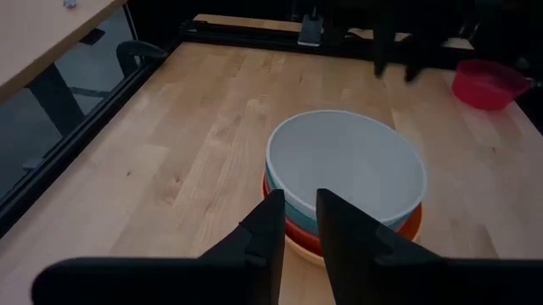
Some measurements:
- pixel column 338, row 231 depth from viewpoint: 78 mm
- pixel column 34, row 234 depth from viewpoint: 319 mm
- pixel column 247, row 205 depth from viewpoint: 354 mm
